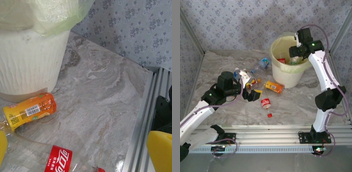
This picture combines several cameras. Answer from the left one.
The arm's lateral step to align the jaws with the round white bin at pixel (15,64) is 5 inches to the left.
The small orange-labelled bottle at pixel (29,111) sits 11 inches from the gripper's fingertips.
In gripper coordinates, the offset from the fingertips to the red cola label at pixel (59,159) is 1 inch to the left, 7 inches down and 5 inches forward.
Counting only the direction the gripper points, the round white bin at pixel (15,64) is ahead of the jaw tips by 8 inches.
